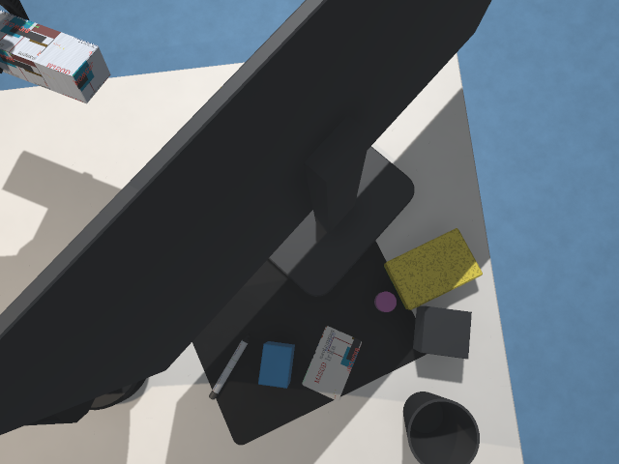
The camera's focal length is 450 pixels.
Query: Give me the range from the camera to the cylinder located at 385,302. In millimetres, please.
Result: about 601 mm
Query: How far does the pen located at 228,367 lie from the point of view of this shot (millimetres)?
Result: about 611 mm
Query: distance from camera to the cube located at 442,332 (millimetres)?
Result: about 558 mm
